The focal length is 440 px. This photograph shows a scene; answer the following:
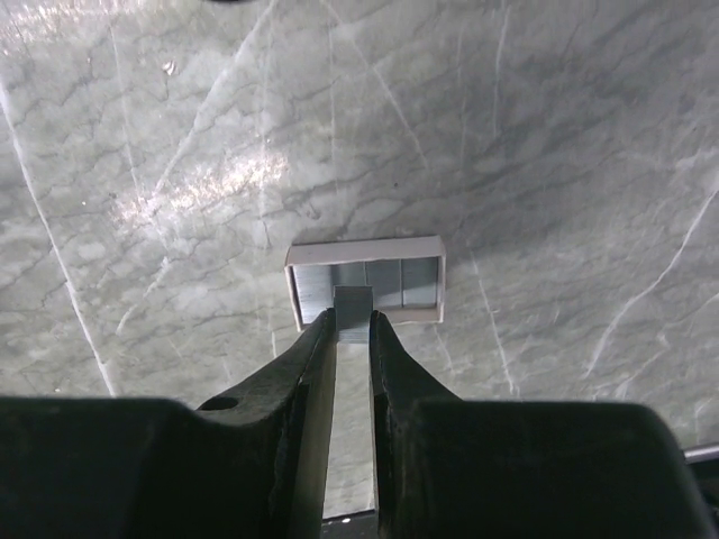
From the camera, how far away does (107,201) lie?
14.7cm

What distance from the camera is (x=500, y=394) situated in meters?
0.208

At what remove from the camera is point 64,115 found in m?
0.131

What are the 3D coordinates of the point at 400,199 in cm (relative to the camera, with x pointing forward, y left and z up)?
(15.0, -1.1, 2.3)

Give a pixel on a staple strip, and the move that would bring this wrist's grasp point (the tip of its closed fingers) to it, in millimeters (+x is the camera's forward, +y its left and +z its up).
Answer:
(353,300), offset (2, 0, 7)

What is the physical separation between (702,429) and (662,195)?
15.2cm

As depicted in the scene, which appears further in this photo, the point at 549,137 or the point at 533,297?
the point at 533,297

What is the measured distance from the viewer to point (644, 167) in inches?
5.76

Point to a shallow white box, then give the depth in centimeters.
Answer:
(365, 244), 15.6 centimeters

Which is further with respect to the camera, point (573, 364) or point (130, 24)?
point (573, 364)

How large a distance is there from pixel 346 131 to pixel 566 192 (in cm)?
7.8

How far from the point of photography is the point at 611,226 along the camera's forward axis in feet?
0.521

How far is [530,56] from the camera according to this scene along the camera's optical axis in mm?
126

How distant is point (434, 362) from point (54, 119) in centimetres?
16.3

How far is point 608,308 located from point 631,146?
0.069 meters

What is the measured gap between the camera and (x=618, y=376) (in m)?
0.204

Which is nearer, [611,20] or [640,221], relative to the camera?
[611,20]

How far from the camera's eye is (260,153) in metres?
0.140

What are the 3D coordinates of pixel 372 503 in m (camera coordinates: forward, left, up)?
(0.259, -0.003, -0.140)
